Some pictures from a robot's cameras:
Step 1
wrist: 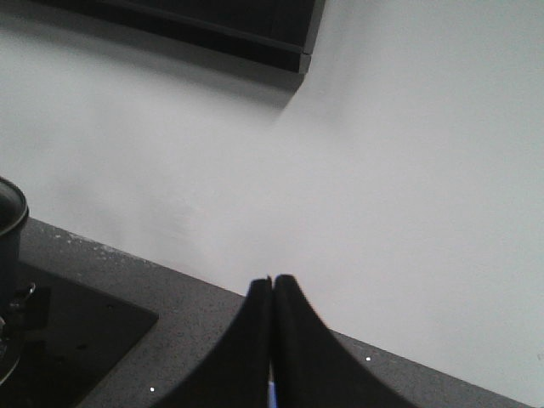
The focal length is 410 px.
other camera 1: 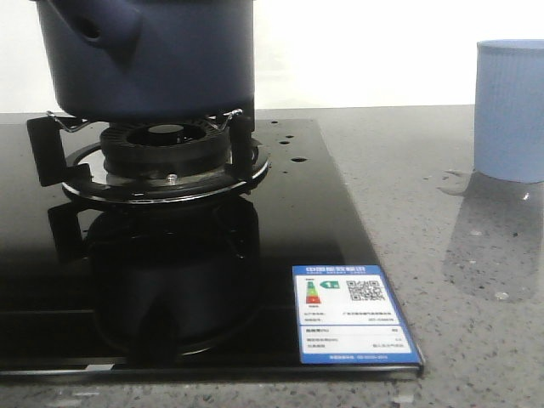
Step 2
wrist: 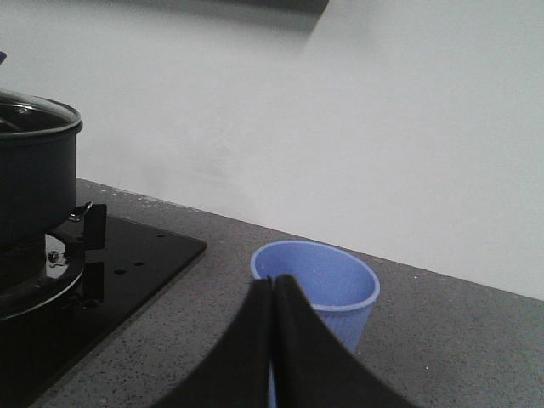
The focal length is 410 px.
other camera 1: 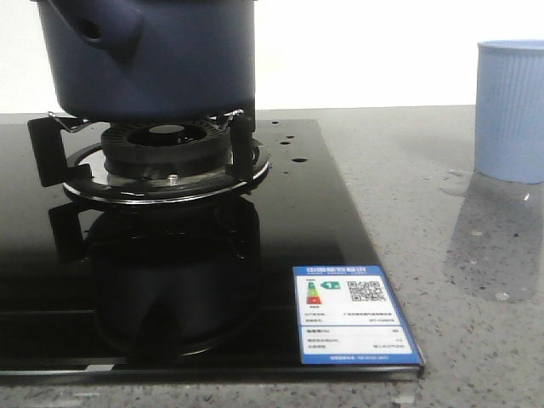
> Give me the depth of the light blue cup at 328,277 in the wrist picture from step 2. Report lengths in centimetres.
29.2 centimeters.
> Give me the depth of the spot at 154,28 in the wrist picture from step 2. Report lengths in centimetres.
53.8 centimeters.
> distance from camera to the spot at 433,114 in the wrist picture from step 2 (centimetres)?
47.3 centimeters.
